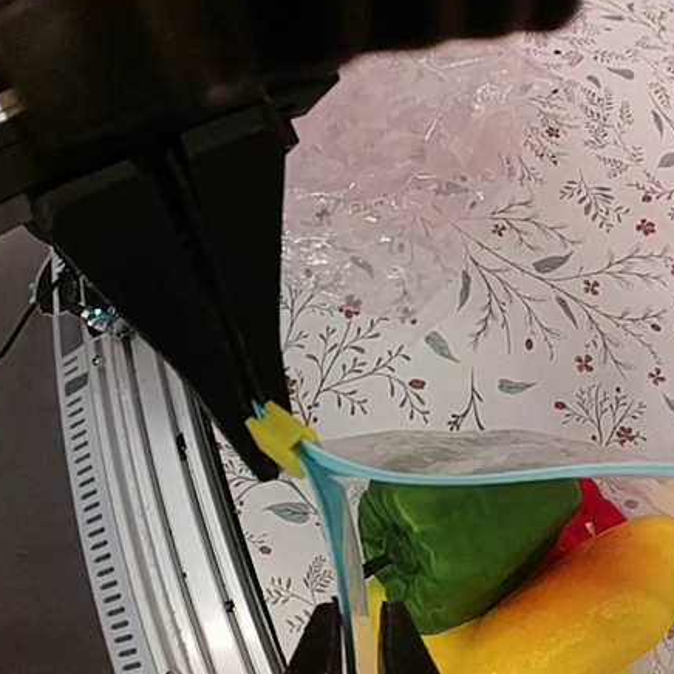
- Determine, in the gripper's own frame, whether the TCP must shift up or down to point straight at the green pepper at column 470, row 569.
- Move the gripper down.
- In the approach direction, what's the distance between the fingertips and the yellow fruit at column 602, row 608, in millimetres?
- 46 mm from the fingertips.
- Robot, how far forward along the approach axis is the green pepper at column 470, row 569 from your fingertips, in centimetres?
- About 6.3 cm, forward only.
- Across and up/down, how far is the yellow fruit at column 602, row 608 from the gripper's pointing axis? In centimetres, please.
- Move 9.2 cm to the right and 6.9 cm down.
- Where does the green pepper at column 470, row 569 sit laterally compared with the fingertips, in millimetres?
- About 42 mm to the right, I think.
